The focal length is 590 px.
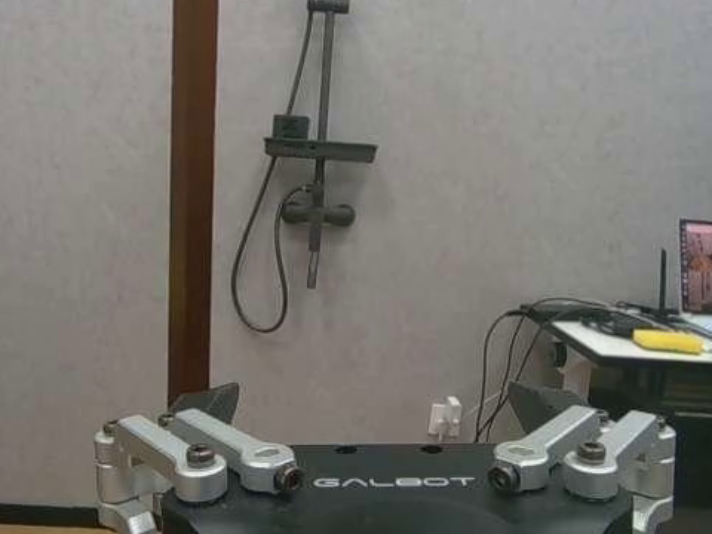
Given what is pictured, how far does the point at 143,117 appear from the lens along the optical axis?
1.522 meters

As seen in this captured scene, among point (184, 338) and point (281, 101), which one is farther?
point (281, 101)

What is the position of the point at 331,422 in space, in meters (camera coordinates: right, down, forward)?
(-0.069, 0.436, 1.645)

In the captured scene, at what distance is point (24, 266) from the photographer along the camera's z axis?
61.69 inches

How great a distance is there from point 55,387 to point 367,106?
3.807 ft

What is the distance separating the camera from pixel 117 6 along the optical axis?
4.869 ft

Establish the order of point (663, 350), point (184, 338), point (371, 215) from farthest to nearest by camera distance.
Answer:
point (371, 215) → point (663, 350) → point (184, 338)

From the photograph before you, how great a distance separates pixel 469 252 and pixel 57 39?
1227 millimetres

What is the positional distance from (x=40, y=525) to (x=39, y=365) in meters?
0.472

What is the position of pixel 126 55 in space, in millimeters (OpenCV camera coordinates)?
(-599, -553, 1500)

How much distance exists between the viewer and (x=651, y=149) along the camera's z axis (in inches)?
61.66

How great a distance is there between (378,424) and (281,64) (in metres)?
1.018

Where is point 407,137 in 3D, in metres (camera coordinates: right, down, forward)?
(0.135, -0.344, 1.546)

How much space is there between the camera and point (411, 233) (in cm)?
158.0

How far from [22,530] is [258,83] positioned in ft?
4.623

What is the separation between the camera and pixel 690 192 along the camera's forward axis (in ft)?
5.198

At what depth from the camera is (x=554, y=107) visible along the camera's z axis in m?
1.545

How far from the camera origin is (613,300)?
1620 millimetres

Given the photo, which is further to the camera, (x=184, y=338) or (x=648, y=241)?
(x=648, y=241)

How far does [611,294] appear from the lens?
1618 mm

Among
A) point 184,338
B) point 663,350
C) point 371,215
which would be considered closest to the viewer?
point 184,338

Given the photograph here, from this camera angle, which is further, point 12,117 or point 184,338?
point 12,117

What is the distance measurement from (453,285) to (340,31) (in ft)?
2.414
